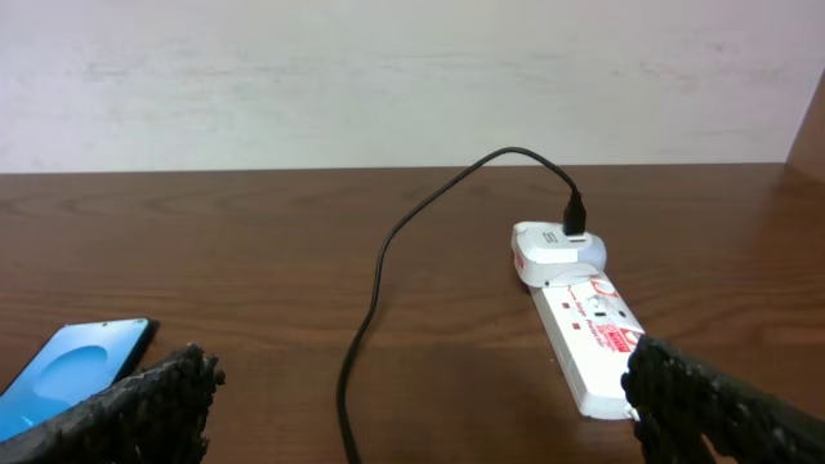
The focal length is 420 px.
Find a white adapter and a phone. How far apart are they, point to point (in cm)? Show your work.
White adapter: pixel (594, 329), depth ≈ 29.9 cm
Phone: pixel (90, 355), depth ≈ 30.9 cm
Offset in the image plane ≈ 37.1 cm
Depth offset = 30.9 - 29.9 = 1.0 cm
Straight-line distance = √(offset in the image plane² + depth offset²) = √(37.1² + 1.0²) = 37.1 cm
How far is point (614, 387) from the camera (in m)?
0.26
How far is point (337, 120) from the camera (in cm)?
58.9
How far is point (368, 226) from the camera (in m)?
0.48
